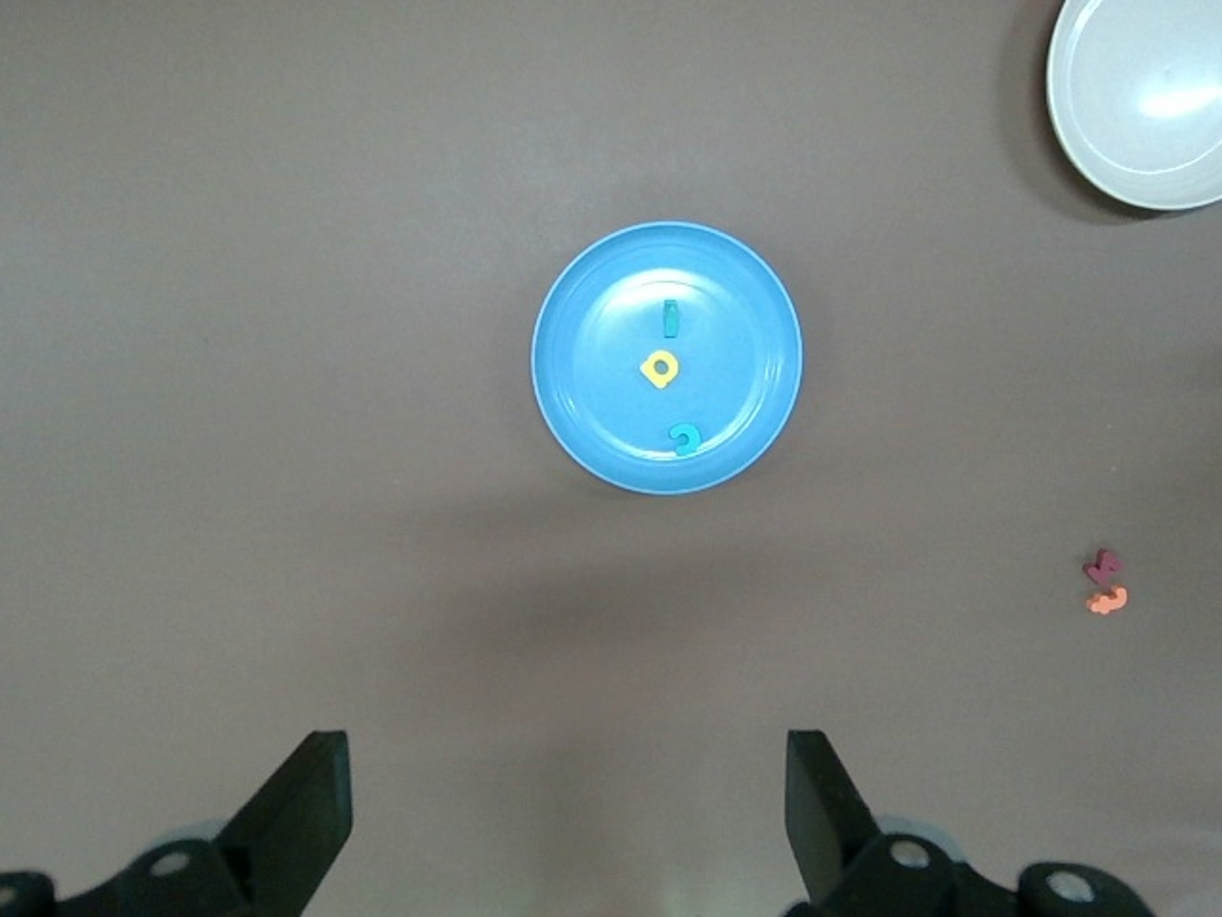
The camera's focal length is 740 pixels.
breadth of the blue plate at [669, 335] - 19.5 centimeters
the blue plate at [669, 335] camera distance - 54.8 centimeters
